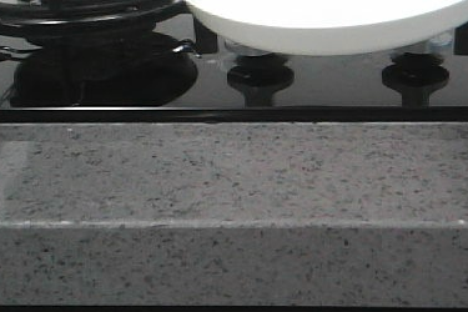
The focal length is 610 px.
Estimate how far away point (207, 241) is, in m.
0.236
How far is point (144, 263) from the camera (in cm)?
24.1
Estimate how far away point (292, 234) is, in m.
0.234
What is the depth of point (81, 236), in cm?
23.6
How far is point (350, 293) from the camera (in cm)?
24.4
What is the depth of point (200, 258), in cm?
23.9
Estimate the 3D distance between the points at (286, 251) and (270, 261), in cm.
0.8
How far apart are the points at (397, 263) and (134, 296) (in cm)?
10.6
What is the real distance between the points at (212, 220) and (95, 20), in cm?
28.5
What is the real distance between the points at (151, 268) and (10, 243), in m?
0.054
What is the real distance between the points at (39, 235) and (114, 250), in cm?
2.9
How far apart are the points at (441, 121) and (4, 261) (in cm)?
20.3
